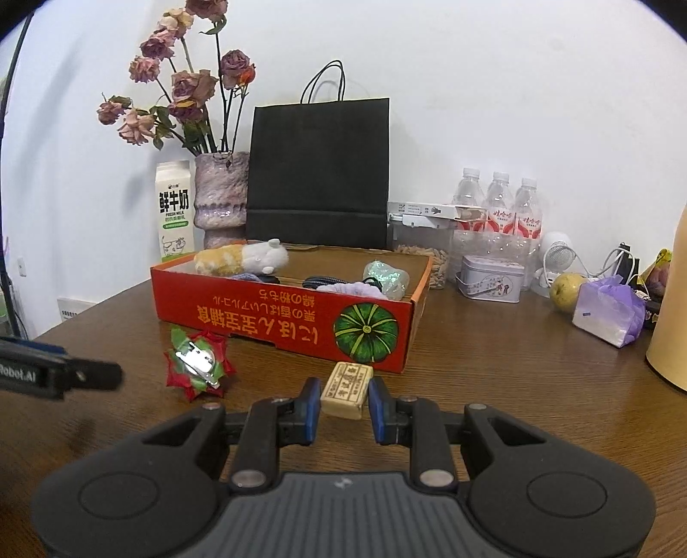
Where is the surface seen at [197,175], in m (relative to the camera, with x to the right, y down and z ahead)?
(-0.285, -0.260, 0.532)

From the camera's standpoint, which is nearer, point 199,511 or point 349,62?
point 199,511

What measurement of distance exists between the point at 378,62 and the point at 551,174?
42.9 centimetres

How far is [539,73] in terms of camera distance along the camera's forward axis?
0.44 metres

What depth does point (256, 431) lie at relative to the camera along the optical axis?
0.249 ft

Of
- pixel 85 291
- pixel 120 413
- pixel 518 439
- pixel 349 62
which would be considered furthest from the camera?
pixel 85 291

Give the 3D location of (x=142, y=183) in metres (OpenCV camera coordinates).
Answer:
(-0.541, -0.339, 0.682)

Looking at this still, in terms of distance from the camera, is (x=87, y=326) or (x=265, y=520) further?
(x=87, y=326)

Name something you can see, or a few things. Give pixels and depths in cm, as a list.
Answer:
- black paper bag (320, 171): 50.7 cm
- plush toy (242, 256): 43.9 cm
- small beige block (345, 395): 14.3 cm
- wooden counter (493, 360): 31.5 cm
- shallow red cardboard box (275, 317): 31.0 cm
- purple tissue pack (609, 312): 34.3 cm

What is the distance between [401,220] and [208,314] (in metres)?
0.34

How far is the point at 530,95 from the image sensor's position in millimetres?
470

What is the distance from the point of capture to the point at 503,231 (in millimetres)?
540

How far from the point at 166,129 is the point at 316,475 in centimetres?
65.3

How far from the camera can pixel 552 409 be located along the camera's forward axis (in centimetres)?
23.1

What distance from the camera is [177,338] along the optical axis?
9.53 inches

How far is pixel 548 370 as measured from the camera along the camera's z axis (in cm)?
29.2

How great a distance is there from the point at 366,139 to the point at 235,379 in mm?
415

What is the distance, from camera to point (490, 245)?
555 millimetres
